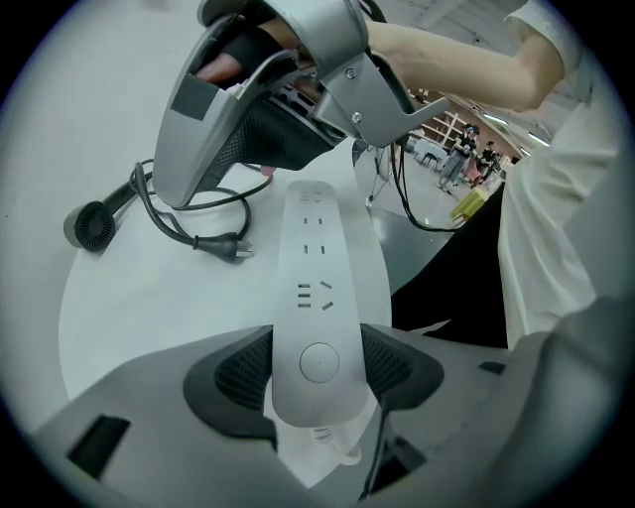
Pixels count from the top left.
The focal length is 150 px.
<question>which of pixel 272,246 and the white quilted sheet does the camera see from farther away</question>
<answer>Not in this picture.</answer>
<question>distance from camera to pixel 304,212, in millimeters?</question>
<answer>125</answer>
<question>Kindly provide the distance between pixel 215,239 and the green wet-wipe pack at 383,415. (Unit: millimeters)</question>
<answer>Green wet-wipe pack not visible.</answer>
<question>Is a power strip visible? (Y/N)</question>
<answer>Y.</answer>
